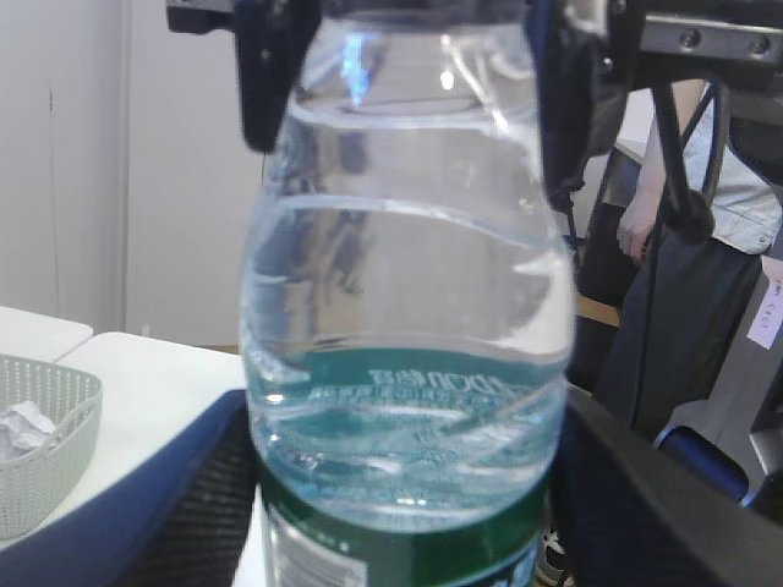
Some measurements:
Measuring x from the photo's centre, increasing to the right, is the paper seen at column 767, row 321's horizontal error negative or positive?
positive
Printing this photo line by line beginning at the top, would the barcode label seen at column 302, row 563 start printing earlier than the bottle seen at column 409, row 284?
no
